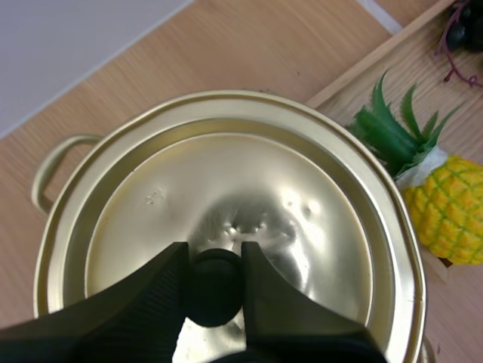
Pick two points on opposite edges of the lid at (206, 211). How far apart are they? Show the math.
Actual span ≈ 17.5 cm
Edges: (63, 192), (415, 239)
Apparent span = √((415 − 63)² + (239 − 192)²) = 355 px
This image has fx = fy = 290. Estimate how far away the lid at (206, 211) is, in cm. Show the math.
Depth = focal length × actual span ÷ apparent span = 290 × 17.5 ÷ 355 = 14.3 cm
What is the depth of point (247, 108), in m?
0.146
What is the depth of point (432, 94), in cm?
23.8
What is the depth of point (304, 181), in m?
0.149
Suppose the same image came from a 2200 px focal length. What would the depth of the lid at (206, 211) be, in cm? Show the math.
Depth = focal length × actual span ÷ apparent span = 2200 × 17.5 ÷ 355 = 108.5 cm
